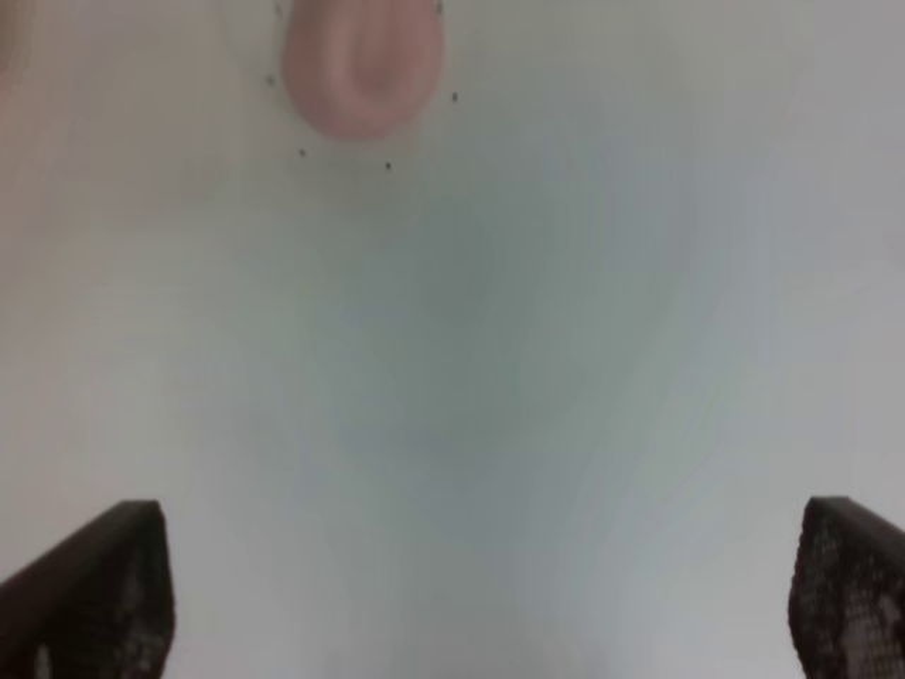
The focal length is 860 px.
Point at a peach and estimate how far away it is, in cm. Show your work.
Location: (362, 62)
Edge pixels: (282, 70), (440, 70)
Span in the image = 440 - 282 = 158 px
Real span ≈ 6.5 cm
Distance = focal length · real span / span in the image = 860 · 6.5 / 158 = 35.4 cm
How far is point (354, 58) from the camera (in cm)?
33.5
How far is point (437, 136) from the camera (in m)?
0.36
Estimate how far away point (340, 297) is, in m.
0.36
